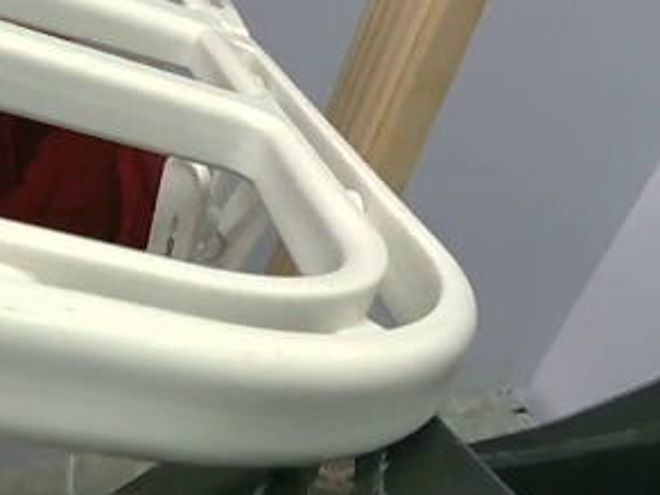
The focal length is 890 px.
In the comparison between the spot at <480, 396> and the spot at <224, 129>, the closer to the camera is the spot at <224, 129>.
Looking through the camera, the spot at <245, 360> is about 0.08 metres away.
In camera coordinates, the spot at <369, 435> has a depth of 0.09 metres.
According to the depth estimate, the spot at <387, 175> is 0.32 metres from the camera.
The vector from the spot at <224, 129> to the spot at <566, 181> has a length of 0.72 metres.
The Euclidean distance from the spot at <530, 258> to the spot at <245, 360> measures 0.82 metres.
